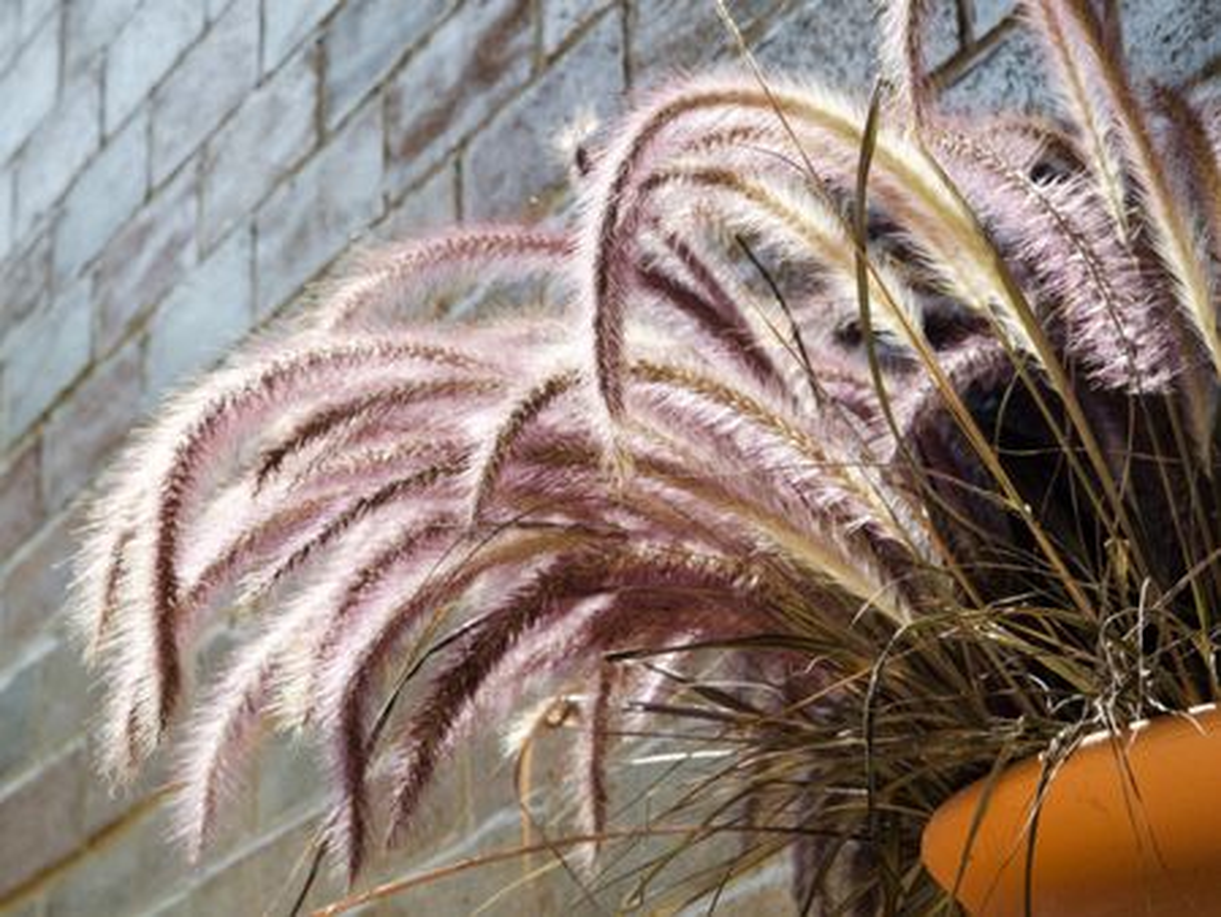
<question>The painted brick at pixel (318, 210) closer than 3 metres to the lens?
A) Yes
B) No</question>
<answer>A</answer>
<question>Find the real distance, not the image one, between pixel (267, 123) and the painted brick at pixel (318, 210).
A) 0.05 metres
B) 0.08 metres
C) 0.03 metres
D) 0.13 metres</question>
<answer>D</answer>
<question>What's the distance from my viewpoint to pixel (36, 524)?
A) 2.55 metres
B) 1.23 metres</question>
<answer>A</answer>
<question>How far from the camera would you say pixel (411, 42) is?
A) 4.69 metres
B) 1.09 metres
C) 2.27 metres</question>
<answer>C</answer>
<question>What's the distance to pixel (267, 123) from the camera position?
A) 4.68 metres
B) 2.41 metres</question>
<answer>B</answer>
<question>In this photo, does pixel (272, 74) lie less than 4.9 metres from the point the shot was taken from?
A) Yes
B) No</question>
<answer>A</answer>
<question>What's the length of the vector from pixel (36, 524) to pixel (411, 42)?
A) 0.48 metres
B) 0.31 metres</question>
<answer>A</answer>
